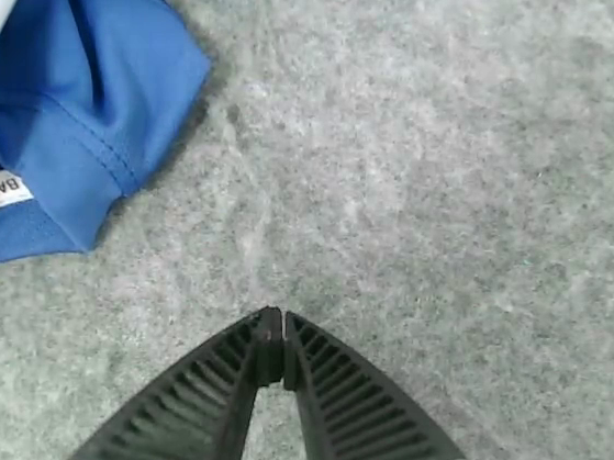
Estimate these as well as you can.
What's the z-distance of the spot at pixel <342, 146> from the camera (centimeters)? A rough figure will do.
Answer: 16 cm
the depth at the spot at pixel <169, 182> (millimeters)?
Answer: 161 mm
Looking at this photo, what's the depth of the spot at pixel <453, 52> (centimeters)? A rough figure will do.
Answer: 17 cm
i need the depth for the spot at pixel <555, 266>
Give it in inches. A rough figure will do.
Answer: 6 in
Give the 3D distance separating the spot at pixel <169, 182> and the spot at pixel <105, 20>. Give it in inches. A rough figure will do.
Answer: 2 in
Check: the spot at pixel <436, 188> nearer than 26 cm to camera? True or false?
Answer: true
